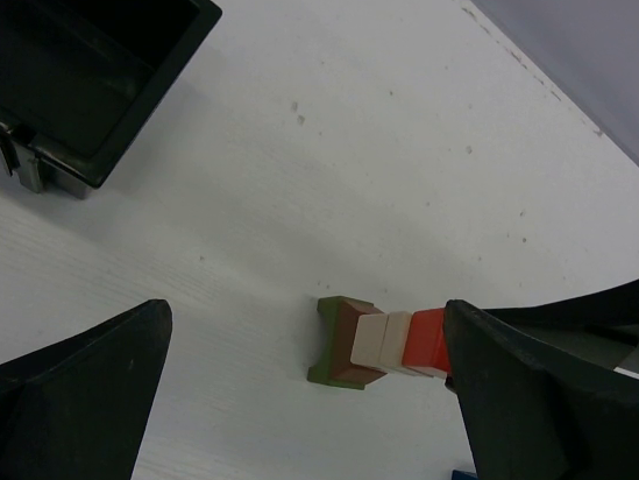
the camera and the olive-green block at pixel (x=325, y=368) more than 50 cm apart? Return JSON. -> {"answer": false}
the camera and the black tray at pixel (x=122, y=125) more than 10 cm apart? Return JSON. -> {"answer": true}
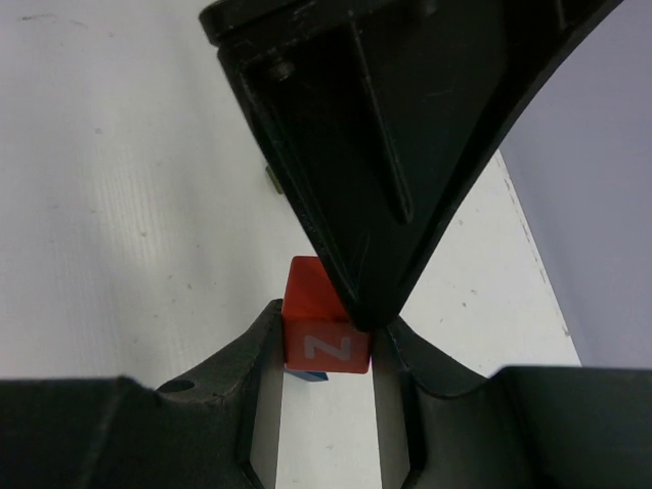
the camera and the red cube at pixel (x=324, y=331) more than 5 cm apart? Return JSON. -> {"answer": true}
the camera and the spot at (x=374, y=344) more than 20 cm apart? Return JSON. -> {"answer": false}
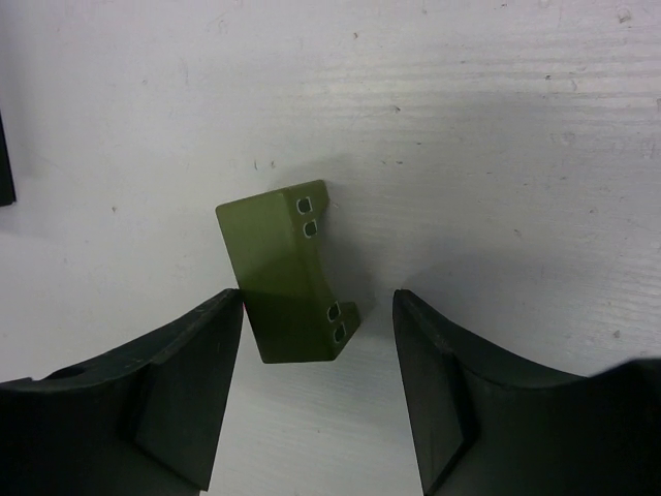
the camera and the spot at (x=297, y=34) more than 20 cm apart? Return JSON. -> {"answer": false}
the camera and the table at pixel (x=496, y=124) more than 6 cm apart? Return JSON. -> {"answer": true}
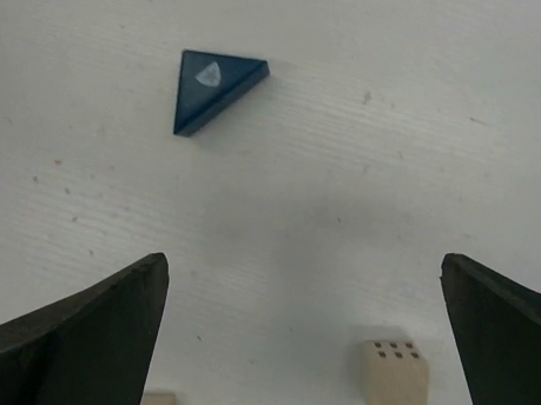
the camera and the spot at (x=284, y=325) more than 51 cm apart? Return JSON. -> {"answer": false}
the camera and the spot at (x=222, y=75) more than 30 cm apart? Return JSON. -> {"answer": false}
